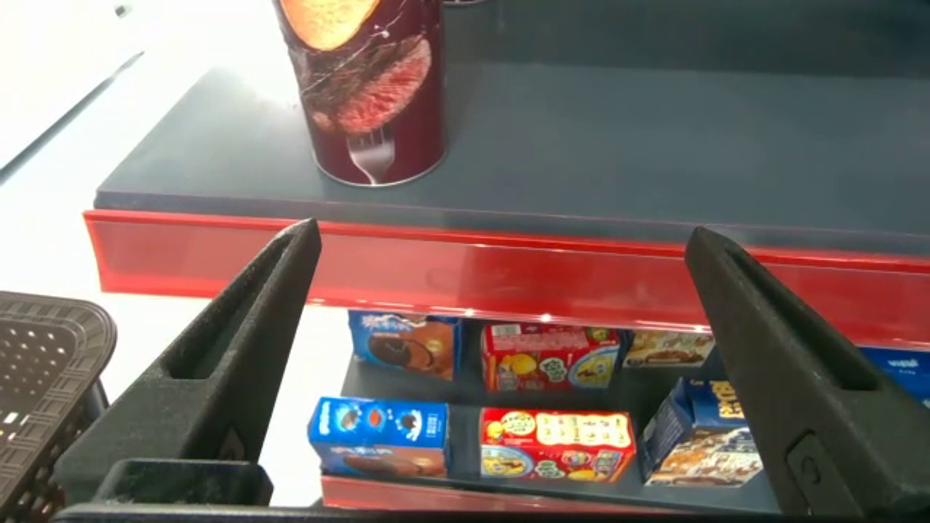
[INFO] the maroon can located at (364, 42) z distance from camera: 0.18 meters
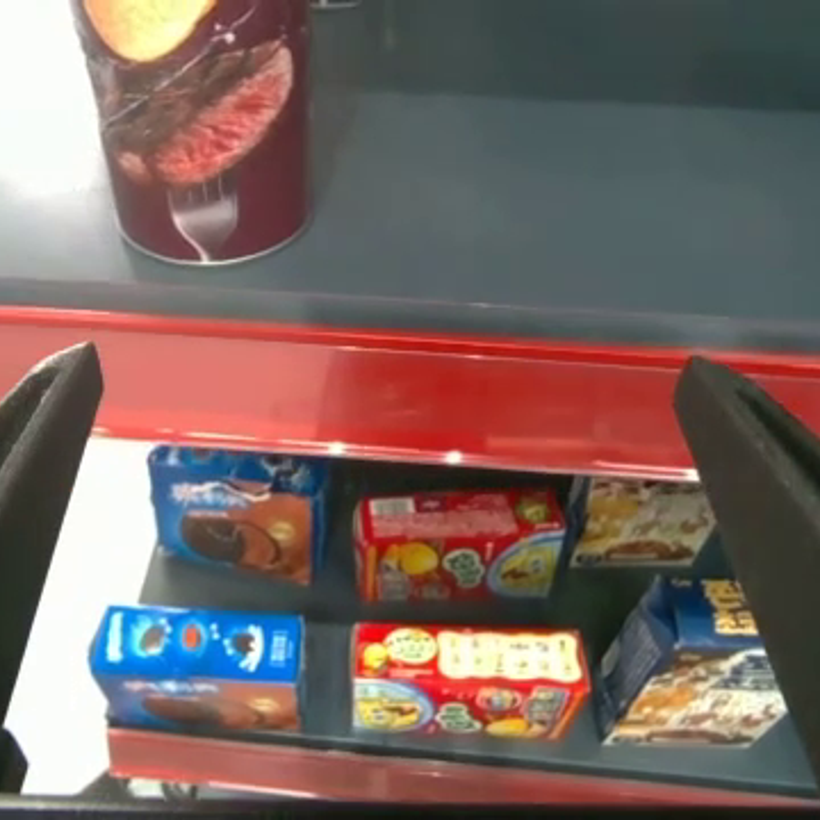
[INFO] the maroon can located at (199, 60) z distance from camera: 0.20 meters
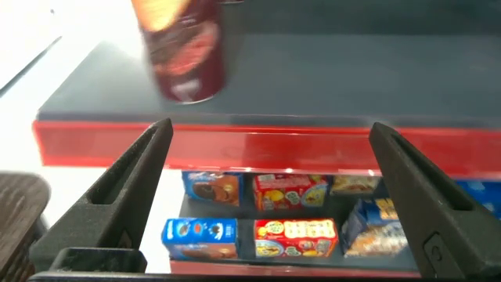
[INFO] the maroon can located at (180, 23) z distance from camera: 0.18 meters
